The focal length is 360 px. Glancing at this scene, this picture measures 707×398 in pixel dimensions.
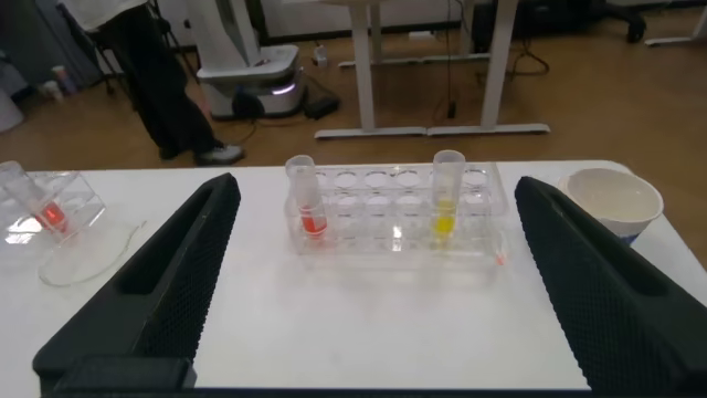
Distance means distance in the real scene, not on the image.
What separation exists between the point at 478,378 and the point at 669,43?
3045mm

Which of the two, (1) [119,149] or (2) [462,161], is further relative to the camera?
(1) [119,149]

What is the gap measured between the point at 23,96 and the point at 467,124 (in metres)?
3.528

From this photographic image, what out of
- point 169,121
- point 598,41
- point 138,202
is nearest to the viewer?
point 138,202

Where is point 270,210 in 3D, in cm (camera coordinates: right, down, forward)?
(-11.4, 1.1, 50.8)

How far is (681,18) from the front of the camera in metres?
2.606

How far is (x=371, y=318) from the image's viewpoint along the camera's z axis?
371mm

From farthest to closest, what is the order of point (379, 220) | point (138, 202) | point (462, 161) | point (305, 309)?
point (138, 202), point (379, 220), point (305, 309), point (462, 161)

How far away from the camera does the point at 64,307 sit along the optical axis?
0.425 meters

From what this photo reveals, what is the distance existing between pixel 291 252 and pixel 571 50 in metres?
2.749

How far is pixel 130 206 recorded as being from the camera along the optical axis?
55.3 cm

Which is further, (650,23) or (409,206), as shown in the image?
(650,23)

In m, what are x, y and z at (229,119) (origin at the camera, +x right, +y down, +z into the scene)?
(-0.755, -0.513, 2.226)

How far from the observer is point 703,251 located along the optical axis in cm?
117.6

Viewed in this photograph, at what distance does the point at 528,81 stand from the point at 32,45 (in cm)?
358.1

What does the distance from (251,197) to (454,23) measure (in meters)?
3.139

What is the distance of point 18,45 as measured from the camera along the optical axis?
2.708 meters

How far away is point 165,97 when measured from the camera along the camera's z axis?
5.157ft

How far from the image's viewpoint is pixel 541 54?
95.43 inches

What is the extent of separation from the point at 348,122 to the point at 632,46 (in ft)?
6.510

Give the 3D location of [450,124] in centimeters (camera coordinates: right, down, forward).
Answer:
(53.2, -41.8, 191.6)

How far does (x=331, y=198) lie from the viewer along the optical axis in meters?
0.418
